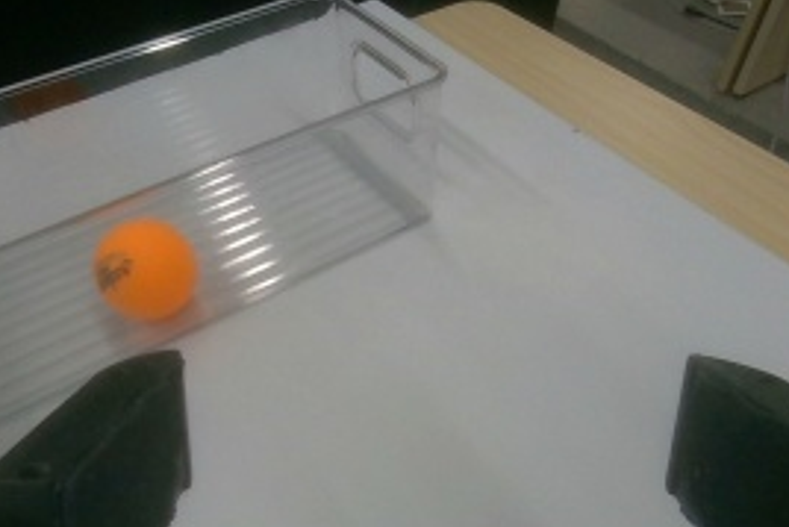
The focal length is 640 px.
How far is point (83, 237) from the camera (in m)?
0.213
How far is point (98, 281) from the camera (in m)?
0.238
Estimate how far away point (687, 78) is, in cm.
163.0
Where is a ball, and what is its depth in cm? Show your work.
Location: (145, 266)
Edges: (95, 270), (198, 270)
Size in the image = 198 - 95 = 103 px
Physical size ~ 3.7 cm
Distance = focal length * physical size / size in the image = 640 * 3.7 / 103 = 23.0 cm
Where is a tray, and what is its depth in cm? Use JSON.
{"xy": [366, 133], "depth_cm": 24.7}
